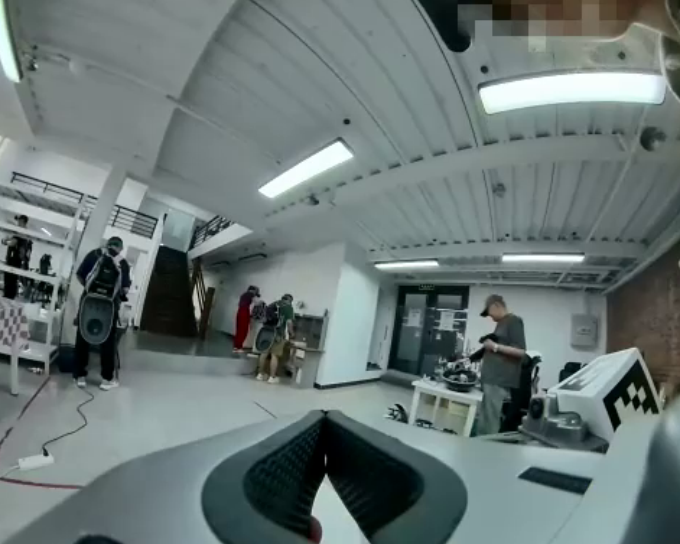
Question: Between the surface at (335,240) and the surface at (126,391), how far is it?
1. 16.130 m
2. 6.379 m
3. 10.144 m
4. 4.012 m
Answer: 4.

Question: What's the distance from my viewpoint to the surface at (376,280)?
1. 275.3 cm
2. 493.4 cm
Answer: 2.

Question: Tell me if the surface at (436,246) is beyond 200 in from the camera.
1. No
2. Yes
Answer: 1.

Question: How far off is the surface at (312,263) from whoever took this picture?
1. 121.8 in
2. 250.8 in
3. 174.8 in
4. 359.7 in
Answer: 3.

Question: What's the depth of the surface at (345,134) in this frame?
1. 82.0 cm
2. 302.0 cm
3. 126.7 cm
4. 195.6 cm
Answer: 4.

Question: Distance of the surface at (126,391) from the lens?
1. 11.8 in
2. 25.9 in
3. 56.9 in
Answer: 3.

